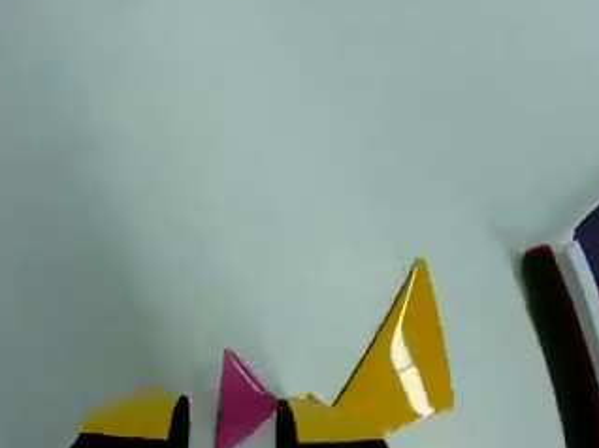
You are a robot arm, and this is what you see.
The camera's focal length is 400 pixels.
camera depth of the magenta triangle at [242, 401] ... 123 millimetres
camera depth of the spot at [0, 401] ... 109 millimetres
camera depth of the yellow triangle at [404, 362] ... 134 millimetres
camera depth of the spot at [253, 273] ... 134 millimetres
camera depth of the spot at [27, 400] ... 111 millimetres
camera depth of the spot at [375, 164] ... 149 millimetres
